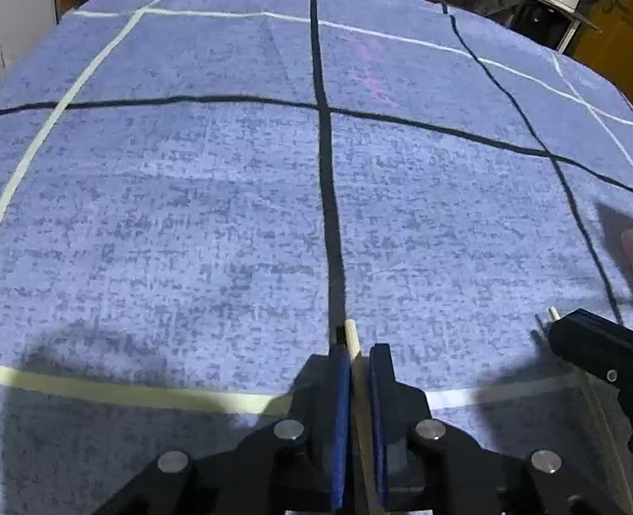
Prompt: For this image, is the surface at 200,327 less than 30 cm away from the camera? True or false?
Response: true

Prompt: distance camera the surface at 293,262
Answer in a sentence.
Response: The depth at the surface at 293,262 is 14.8 cm.

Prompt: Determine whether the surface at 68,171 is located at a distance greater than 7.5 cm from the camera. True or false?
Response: true

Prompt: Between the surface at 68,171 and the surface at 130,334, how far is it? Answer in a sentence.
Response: The surface at 130,334 and the surface at 68,171 are 9.3 cm apart.

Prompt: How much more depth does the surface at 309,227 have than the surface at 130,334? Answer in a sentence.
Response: Measured from the camera, the surface at 309,227 sits behind the surface at 130,334 by 3.9 cm.

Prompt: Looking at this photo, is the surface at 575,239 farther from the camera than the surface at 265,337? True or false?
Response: true

